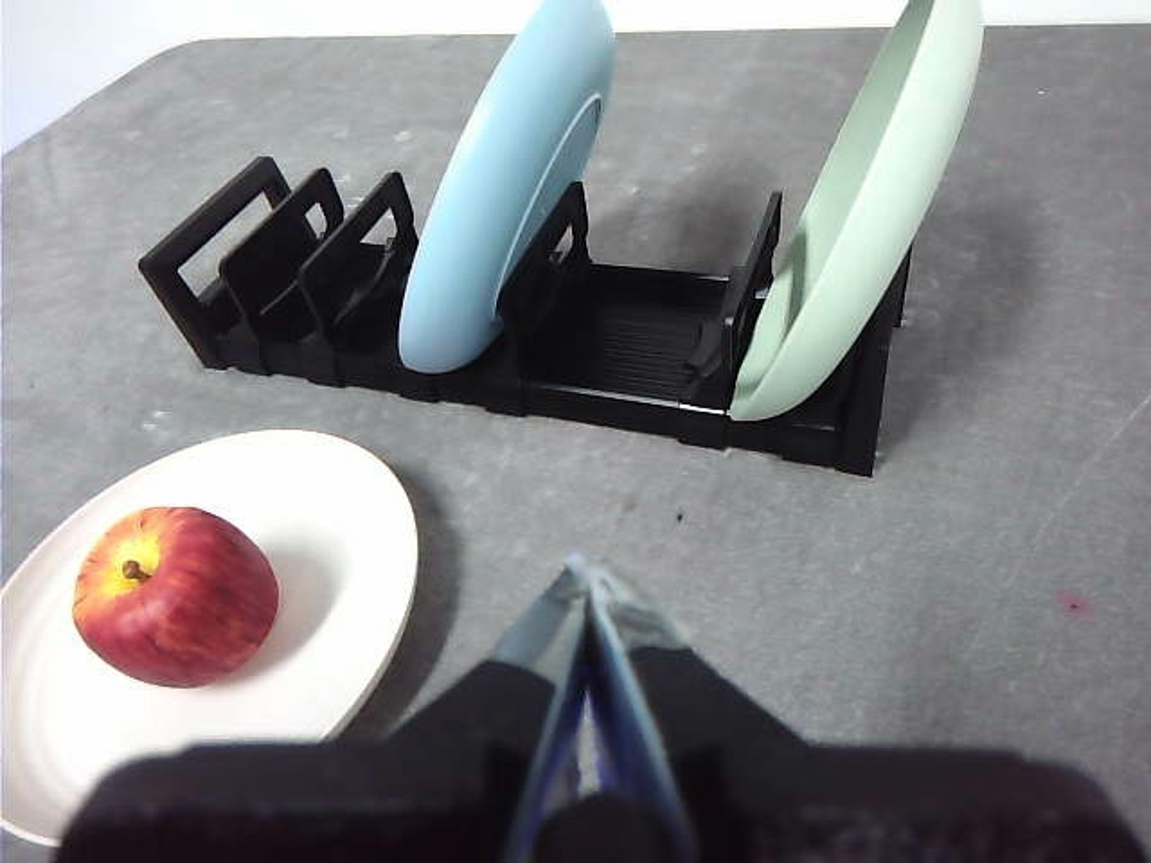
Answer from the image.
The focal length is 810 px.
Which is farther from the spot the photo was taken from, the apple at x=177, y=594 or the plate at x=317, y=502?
the plate
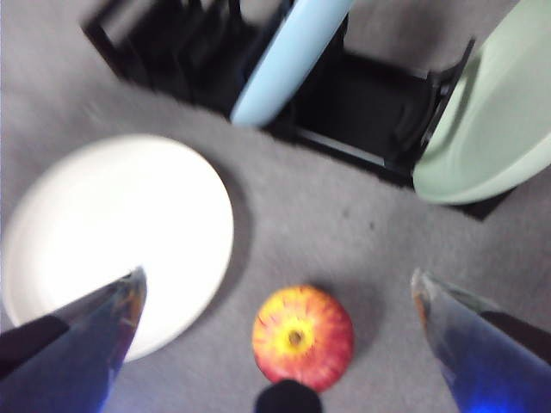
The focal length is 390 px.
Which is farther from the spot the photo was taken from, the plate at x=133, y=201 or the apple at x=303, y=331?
the plate
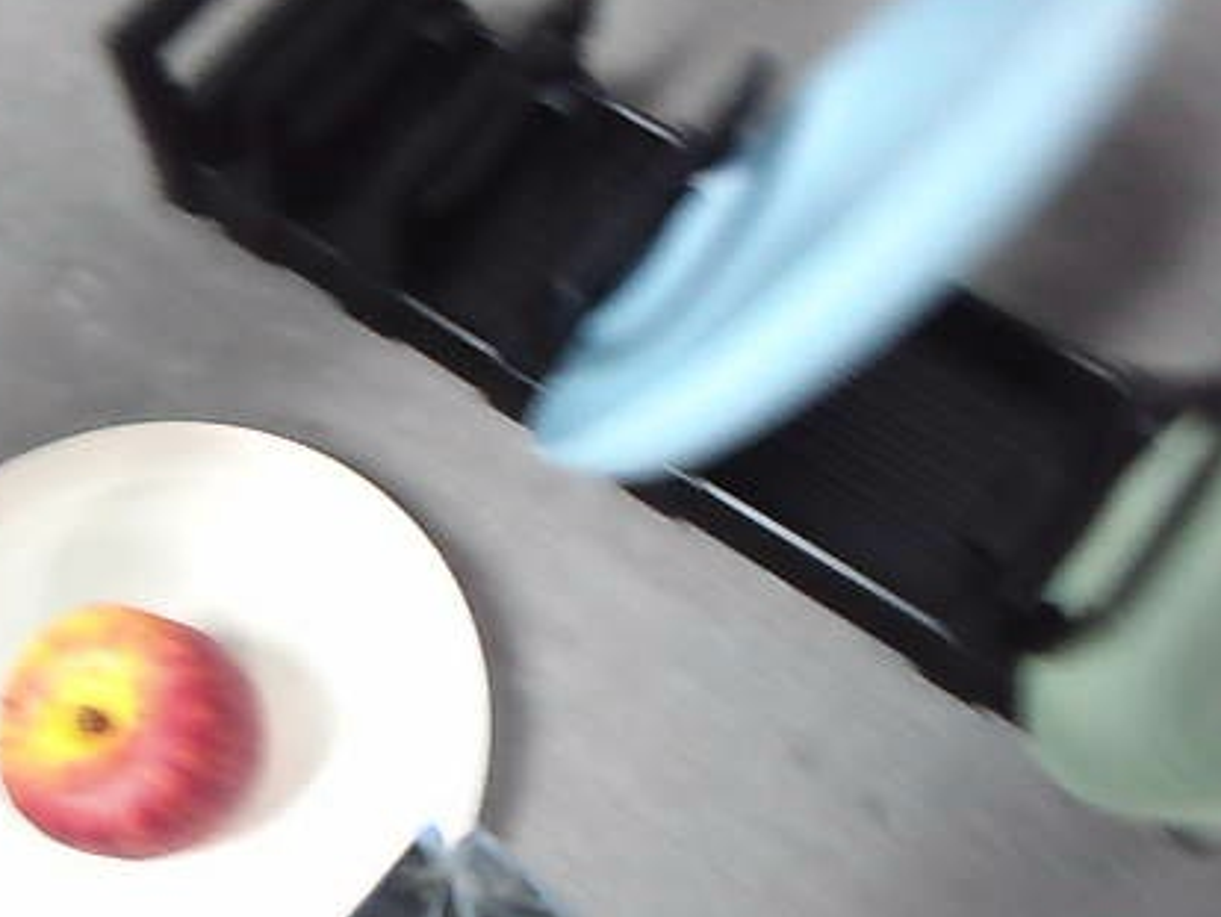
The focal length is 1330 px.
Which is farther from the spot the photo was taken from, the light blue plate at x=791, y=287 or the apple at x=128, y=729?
the apple
